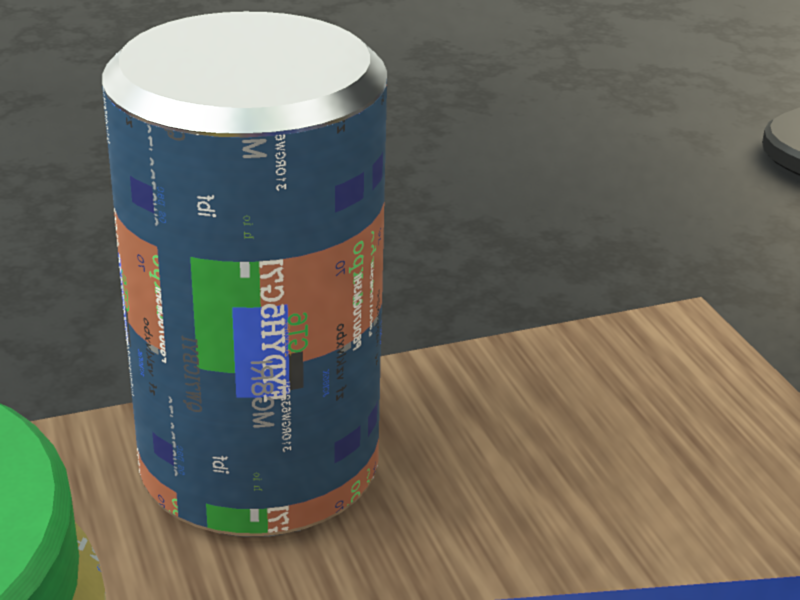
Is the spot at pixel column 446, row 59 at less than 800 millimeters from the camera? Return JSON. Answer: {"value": true}
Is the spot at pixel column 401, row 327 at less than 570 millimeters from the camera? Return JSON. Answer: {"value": true}
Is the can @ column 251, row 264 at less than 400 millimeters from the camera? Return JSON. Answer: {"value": true}
